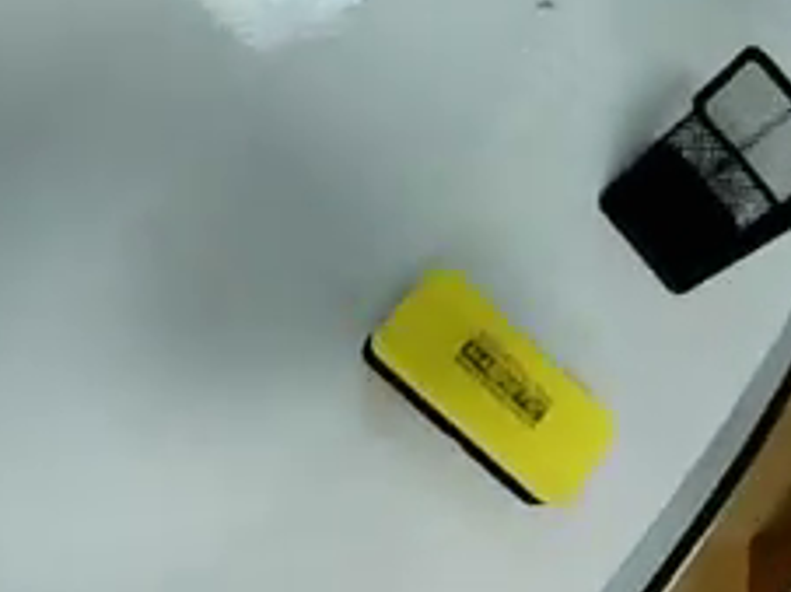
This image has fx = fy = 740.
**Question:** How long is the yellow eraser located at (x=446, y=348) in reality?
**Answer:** 11.1 cm or so.

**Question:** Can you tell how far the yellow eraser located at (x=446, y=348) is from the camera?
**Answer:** Estimated at 30.5 cm.

